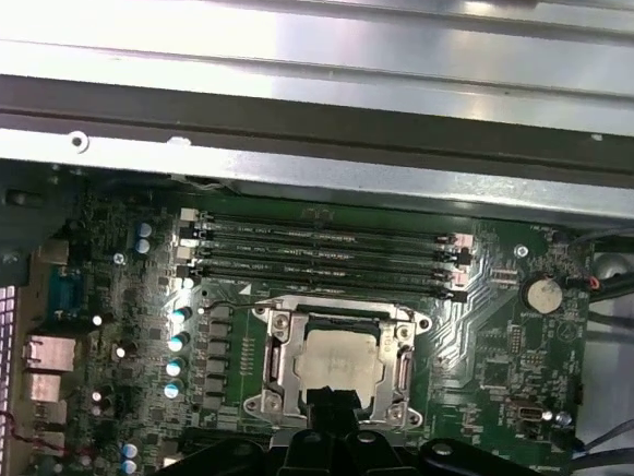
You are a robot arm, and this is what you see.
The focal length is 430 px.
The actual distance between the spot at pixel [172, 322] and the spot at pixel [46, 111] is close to 170 millimetres.
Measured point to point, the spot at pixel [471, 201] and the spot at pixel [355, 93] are 190 millimetres apart.
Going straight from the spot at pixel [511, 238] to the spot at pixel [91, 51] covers 274 millimetres.
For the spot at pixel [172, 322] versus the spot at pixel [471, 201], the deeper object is the spot at pixel [172, 322].
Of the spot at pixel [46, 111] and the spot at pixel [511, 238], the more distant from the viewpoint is the spot at pixel [511, 238].
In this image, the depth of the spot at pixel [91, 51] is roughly 257 millimetres.
